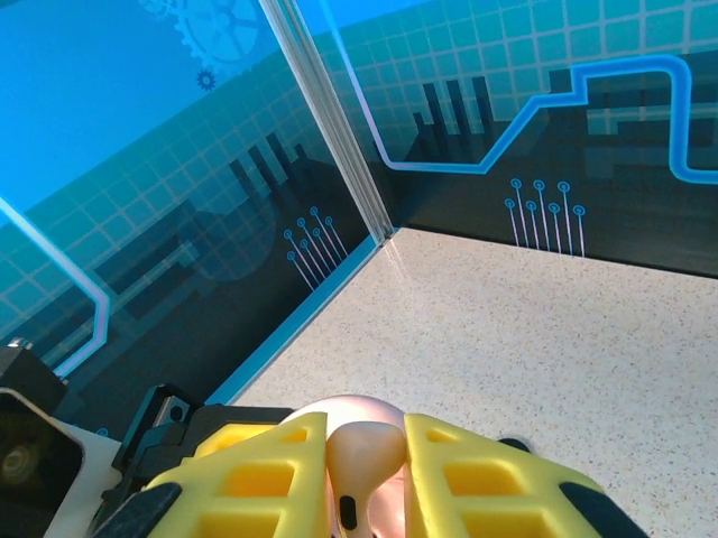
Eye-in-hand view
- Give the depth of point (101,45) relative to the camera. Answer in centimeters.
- The camera is 58.0 cm from point (101,45).
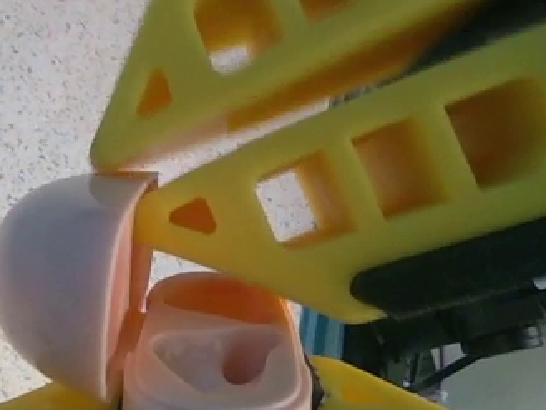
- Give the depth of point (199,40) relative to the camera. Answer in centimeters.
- The camera is 7.8 cm from point (199,40).
